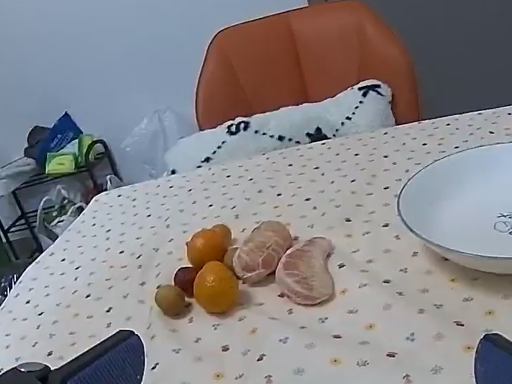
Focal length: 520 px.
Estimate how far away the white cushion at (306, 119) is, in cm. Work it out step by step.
Real span ≈ 46.5 cm
Edges: (168, 150), (391, 101)
Apparent span = √((391 - 168)² + (150 - 101)²) = 228 px
Depth = focal length · real span / apparent span = 520 · 46.5 / 228 = 106.1 cm
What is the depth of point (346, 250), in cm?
45.9
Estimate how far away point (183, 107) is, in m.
2.103
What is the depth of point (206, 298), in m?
0.409
